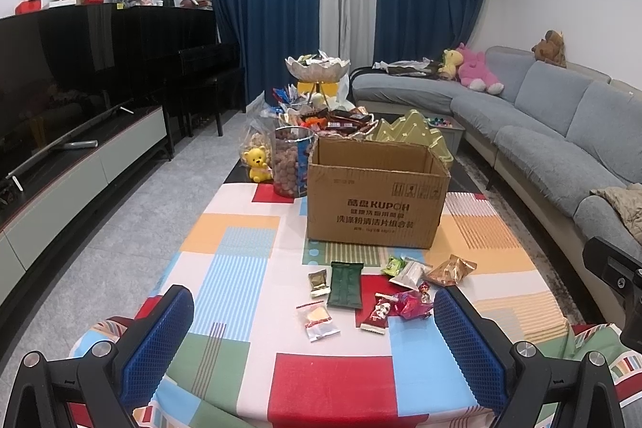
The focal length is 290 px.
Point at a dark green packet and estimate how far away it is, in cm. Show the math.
Location: (344, 281)
Edges: (330, 284), (360, 286)
Span in pixels = sqrt((360 - 330)^2 + (286 - 284)^2) = 30 px
Physical span: about 4.6 cm
Depth = focal length * physical span / span in pixels = 290 * 4.6 / 30 = 44.5 cm
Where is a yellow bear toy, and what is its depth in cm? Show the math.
Location: (259, 173)
Edges: (252, 148), (262, 181)
Span in pixels = sqrt((262 - 252)^2 + (181 - 148)^2) = 34 px
Physical span: about 8.4 cm
Depth = focal length * physical span / span in pixels = 290 * 8.4 / 34 = 71.6 cm
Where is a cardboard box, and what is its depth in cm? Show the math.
Location: (371, 193)
Edges: (308, 187), (444, 199)
Span in pixels = sqrt((444 - 308)^2 + (199 - 187)^2) = 137 px
Physical span: about 22.3 cm
Depth = focal length * physical span / span in pixels = 290 * 22.3 / 137 = 47.2 cm
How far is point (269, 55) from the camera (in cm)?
250.7
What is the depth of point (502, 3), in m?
2.008
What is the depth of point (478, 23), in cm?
224.3
